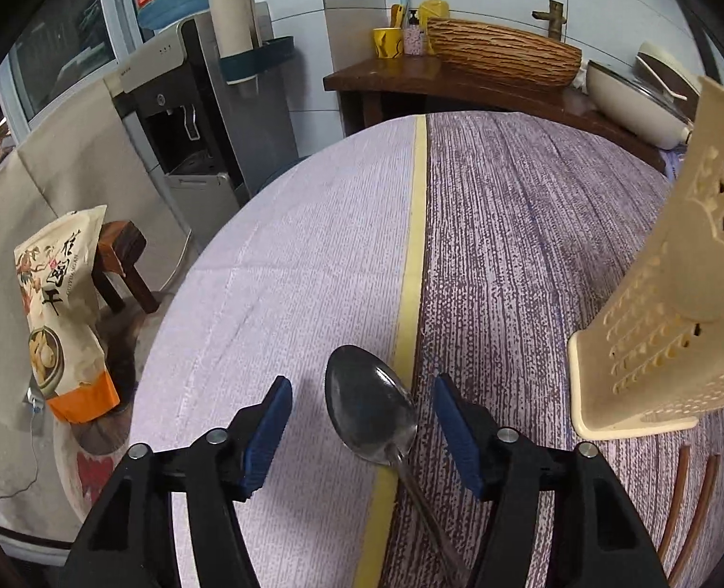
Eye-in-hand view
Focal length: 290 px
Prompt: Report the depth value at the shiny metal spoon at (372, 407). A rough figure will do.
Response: 105 mm

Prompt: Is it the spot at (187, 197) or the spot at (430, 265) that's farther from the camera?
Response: The spot at (187, 197)

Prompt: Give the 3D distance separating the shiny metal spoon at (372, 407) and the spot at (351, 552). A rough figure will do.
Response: 71 mm

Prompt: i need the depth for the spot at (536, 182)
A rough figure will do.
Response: 216 mm

